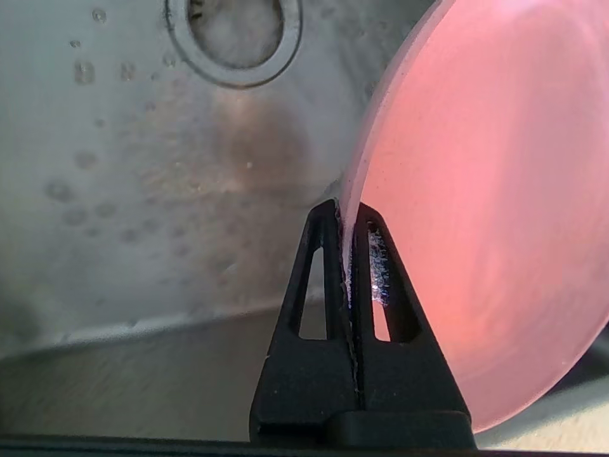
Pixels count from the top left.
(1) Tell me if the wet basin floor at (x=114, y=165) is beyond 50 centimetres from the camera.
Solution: no
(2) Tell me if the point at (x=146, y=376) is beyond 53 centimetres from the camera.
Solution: no
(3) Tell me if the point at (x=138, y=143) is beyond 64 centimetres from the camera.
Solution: no
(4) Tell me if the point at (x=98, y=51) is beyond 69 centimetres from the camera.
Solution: no
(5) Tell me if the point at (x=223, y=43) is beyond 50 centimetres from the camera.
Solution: no
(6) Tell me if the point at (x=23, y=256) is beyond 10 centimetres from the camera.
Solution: yes
